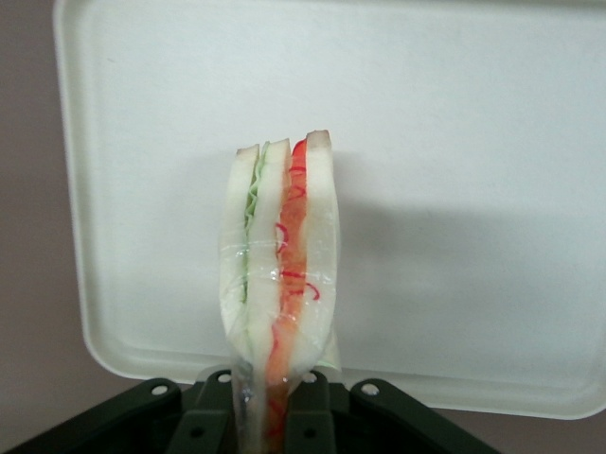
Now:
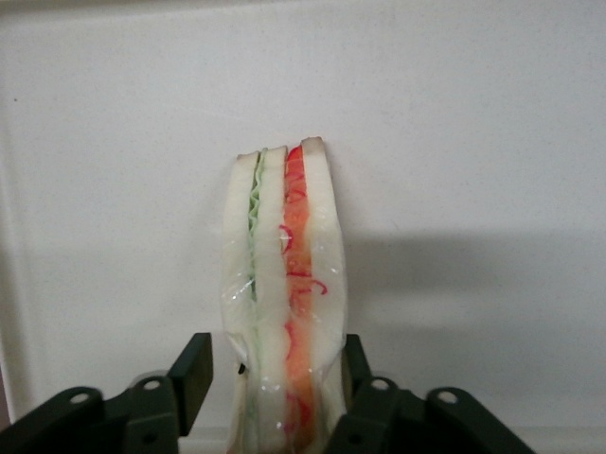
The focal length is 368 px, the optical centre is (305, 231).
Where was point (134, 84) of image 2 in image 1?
[225, 63]
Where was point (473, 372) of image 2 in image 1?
[472, 338]
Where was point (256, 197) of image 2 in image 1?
moved
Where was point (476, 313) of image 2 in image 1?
[483, 292]
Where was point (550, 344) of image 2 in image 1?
[536, 323]
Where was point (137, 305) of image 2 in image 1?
[203, 254]
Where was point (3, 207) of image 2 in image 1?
[94, 157]
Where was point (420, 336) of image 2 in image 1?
[435, 305]
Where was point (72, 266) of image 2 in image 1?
[150, 214]
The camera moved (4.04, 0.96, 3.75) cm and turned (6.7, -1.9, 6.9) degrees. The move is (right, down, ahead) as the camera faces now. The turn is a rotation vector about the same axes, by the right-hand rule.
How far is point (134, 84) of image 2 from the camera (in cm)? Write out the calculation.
Match in image 1: (225, 63)
Lens distortion: small
Corrected for the turn = (225, 63) rotated by (-6.7, 1.9, -6.9) degrees = (225, 123)
Disparity in x = 225 - 134 = 91 px
Pixels from centre = 225 - 305 = -80 px
Depth = (focal length * move right - pixels from centre * move ahead) / disparity = (368 * 4.04 - (-80) * 3.75) / 91 = (1486.72 - (-300)) / 91 = 1786.72 / 91 = 19.6 cm
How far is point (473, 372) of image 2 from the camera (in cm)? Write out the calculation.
Match in image 1: (472, 338)
Lens distortion: small
Corrected for the turn = (472, 338) rotated by (-6.7, 1.9, -6.9) degrees = (509, 365)
Disparity in x = 509 - 473 = 36 px
Pixels from centre = 509 - 305 = 204 px
Depth = (focal length * move right - pixels from centre * move ahead) / disparity = (368 * 4.04 - 204 * 3.75) / 36 = (1486.72 - 765) / 36 = 721.72 / 36 = 20.0 cm
